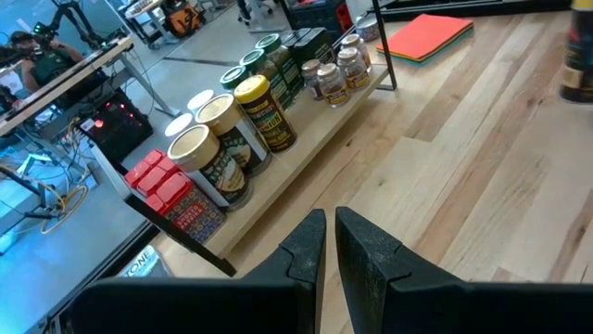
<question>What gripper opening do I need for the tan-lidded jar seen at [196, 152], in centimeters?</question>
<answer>Best guess: 5.2 cm.</answer>
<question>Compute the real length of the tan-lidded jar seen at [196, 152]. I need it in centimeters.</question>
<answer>I make the tan-lidded jar seen at [196, 152] about 12.0 cm.</answer>
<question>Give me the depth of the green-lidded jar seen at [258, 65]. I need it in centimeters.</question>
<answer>Close to 46.6 cm.</answer>
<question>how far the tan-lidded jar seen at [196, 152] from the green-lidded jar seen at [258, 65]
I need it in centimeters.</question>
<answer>~19.5 cm</answer>
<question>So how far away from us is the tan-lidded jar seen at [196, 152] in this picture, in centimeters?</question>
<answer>34.4 cm.</answer>
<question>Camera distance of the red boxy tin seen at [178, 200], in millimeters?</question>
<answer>Depth: 356 mm.</answer>
